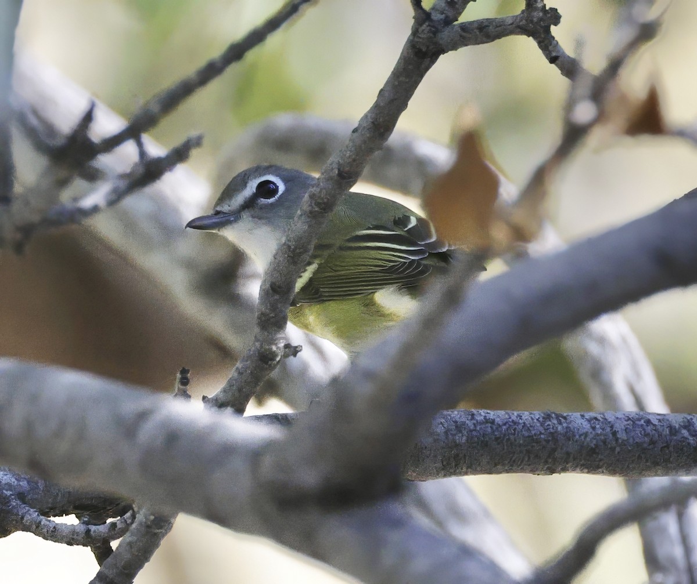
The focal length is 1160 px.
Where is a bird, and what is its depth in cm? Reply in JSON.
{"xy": [341, 256], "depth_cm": 28.6}
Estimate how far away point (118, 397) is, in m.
0.159
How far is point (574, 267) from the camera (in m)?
0.148
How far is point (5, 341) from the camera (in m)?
0.381
